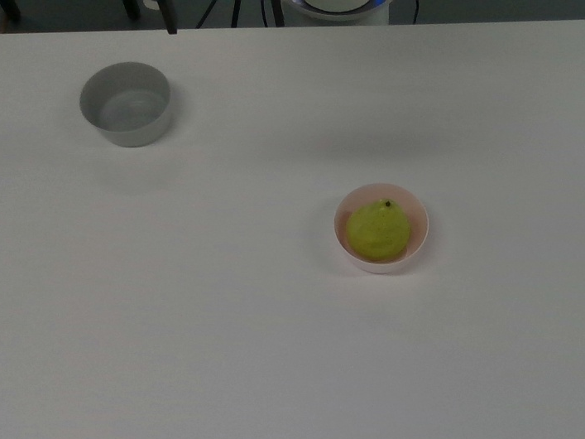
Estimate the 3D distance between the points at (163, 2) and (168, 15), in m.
0.013
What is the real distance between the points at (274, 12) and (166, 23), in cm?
9.2
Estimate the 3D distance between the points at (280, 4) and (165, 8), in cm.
9.4
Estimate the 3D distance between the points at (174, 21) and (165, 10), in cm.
2.4
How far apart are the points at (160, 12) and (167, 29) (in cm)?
1.8
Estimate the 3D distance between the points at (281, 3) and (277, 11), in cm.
0.7
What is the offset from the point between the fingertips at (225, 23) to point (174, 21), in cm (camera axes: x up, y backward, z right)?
0.0, 0.7, -4.3
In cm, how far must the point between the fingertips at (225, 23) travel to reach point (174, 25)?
4.3
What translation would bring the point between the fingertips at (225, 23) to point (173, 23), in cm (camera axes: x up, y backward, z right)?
-0.5, 1.3, -4.2
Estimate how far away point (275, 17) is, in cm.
63.3
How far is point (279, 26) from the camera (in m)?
0.641
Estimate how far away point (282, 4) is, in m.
0.626
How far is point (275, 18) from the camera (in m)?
0.634
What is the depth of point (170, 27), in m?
0.632
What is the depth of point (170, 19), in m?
0.626
